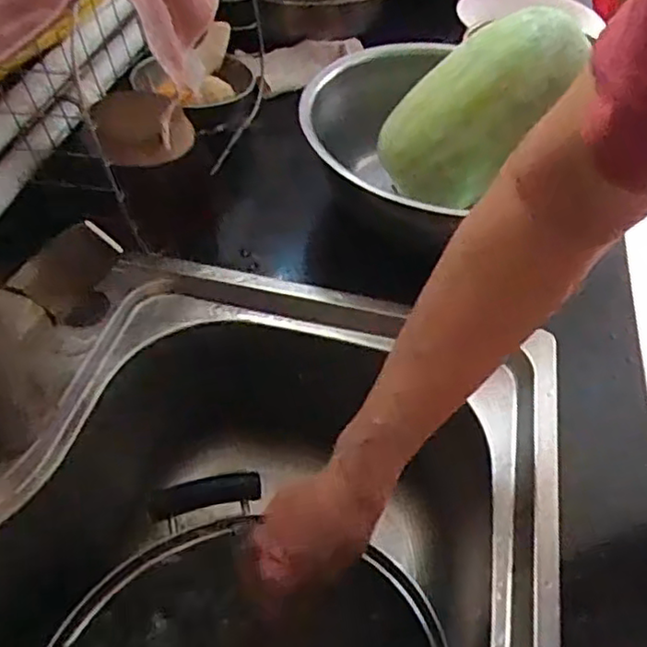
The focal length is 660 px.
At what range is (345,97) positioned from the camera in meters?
0.627

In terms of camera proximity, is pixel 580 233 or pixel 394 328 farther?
pixel 394 328

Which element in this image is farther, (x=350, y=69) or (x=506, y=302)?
(x=350, y=69)

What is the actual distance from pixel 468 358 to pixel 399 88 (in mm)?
354

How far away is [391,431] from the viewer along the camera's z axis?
0.408m

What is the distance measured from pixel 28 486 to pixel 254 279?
0.722ft

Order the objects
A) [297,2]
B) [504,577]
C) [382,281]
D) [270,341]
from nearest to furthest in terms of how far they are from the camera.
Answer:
[504,577] → [270,341] → [382,281] → [297,2]

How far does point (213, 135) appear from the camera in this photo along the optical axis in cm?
67.3

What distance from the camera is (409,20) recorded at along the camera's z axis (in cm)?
92.8

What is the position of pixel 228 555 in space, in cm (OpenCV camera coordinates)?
(-7.4, 18.1, 53.4)

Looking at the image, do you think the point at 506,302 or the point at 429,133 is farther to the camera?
the point at 429,133

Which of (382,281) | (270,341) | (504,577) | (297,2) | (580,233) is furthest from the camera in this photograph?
(297,2)

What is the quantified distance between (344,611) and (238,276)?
27.9cm

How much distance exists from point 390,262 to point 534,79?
211 millimetres

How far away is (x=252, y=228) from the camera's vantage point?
639 millimetres

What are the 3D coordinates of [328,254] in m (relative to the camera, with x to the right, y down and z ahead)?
(0.005, -0.068, 0.651)

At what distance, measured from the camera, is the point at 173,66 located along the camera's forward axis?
50.3 cm

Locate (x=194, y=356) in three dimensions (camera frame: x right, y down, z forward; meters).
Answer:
(-0.107, 0.027, 0.560)

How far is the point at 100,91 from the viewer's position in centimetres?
62.4

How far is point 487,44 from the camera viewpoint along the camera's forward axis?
51.9cm

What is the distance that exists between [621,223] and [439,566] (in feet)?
0.987

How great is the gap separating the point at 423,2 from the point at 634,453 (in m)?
0.678

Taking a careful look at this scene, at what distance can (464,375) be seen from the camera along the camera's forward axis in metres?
0.400
